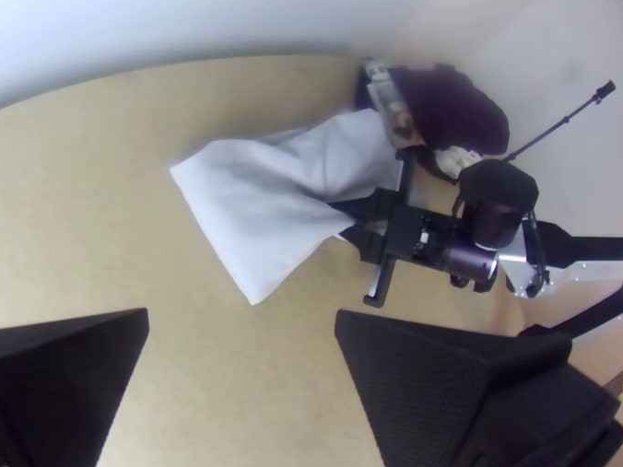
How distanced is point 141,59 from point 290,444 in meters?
0.583

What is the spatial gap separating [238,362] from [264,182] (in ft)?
0.572

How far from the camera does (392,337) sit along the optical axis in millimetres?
81

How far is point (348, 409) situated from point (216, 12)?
2.007 ft

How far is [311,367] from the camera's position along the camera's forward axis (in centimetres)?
31.2

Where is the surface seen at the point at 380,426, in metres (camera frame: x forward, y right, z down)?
(0.081, 0.023, 0.056)

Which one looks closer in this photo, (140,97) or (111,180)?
(111,180)

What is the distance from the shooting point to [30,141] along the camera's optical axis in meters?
0.225

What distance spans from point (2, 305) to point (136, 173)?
0.189 m

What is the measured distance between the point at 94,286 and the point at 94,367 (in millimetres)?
211

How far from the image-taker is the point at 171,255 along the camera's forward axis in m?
0.275

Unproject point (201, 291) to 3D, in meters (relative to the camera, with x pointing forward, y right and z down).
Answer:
(0.279, -0.101, 0.054)

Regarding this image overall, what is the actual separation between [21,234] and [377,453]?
45.5 centimetres

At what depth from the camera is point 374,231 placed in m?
0.332

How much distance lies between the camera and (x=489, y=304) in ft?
1.866

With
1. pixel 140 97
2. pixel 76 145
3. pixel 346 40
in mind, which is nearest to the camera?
pixel 76 145

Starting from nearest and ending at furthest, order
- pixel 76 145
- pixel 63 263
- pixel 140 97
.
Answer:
1. pixel 63 263
2. pixel 76 145
3. pixel 140 97

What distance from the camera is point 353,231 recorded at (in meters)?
0.338

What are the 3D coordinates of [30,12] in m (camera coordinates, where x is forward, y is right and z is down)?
(0.199, -0.320, -0.286)

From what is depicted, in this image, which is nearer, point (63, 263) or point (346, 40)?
point (63, 263)

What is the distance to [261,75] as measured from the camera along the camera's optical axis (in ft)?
1.467

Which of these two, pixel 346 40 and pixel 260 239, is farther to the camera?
pixel 346 40

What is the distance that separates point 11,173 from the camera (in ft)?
0.671
